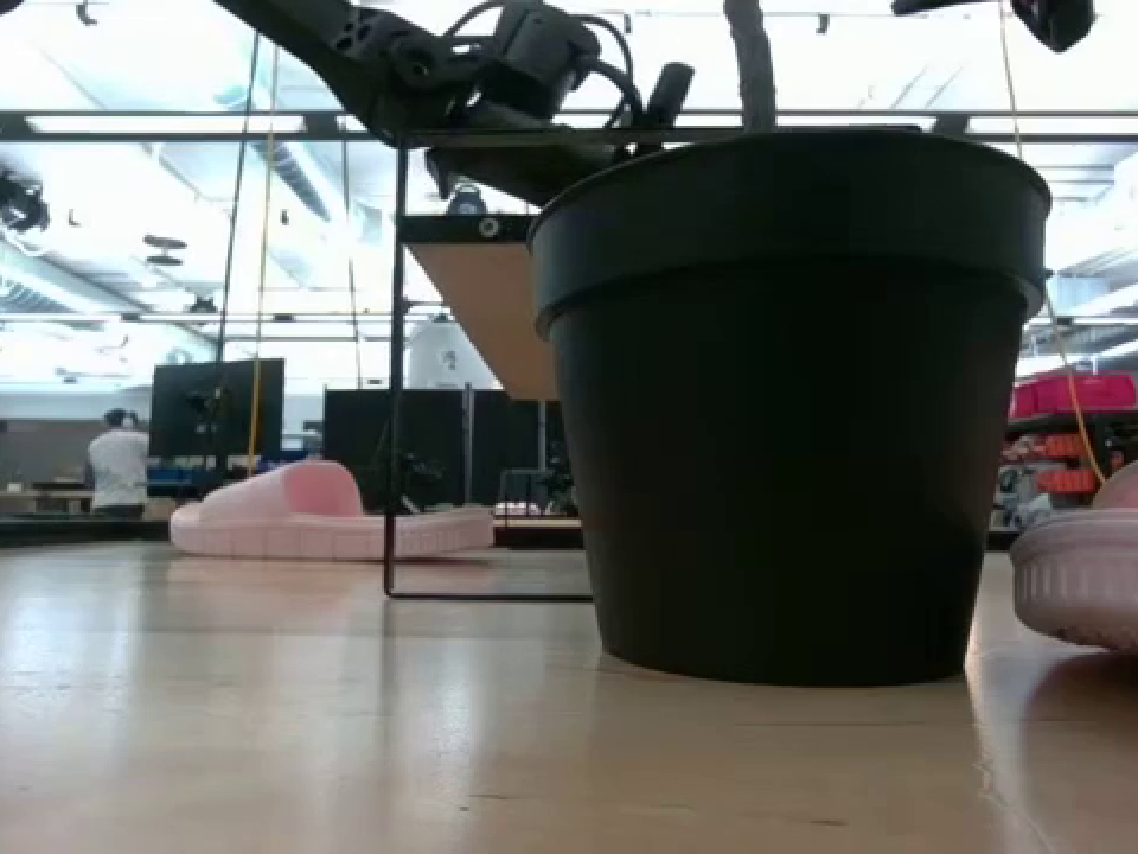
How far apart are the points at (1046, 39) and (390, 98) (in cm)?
43.0
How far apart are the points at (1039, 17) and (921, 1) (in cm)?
9.9
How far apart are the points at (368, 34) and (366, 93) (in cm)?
3.5
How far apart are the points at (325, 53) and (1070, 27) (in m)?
0.470
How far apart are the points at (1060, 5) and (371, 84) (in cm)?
42.8
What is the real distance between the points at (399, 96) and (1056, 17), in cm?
41.2
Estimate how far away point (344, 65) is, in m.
0.487
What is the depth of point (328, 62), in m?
0.497
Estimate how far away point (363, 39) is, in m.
0.486
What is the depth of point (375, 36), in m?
0.487
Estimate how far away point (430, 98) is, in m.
0.501
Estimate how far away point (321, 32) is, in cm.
48.6
